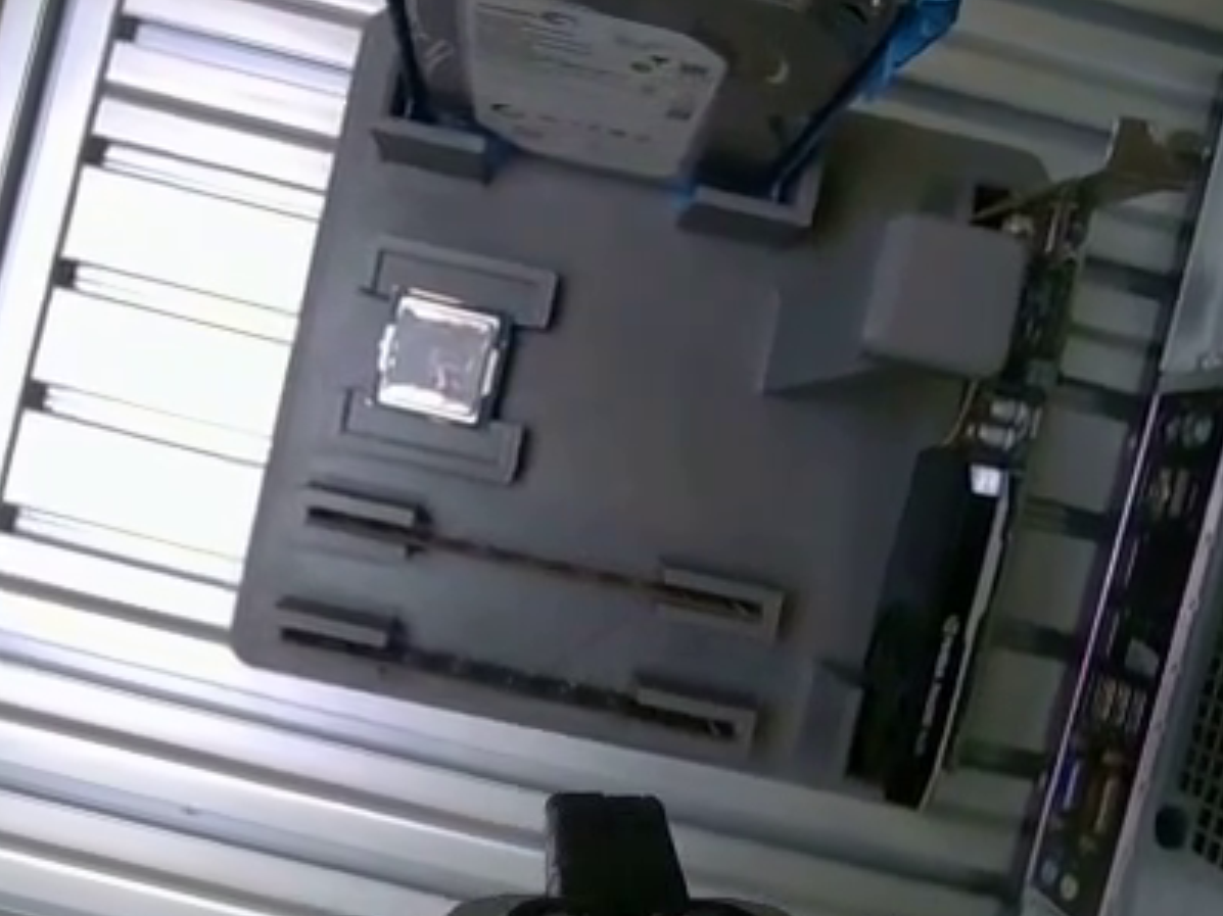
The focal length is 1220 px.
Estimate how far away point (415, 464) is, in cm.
36.6
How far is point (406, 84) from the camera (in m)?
0.329
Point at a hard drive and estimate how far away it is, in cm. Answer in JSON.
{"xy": [629, 19], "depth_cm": 25.0}
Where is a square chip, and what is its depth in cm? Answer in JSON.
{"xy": [439, 363], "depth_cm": 35.8}
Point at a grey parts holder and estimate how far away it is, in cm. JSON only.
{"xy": [636, 562], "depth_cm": 37.0}
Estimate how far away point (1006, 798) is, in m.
0.382
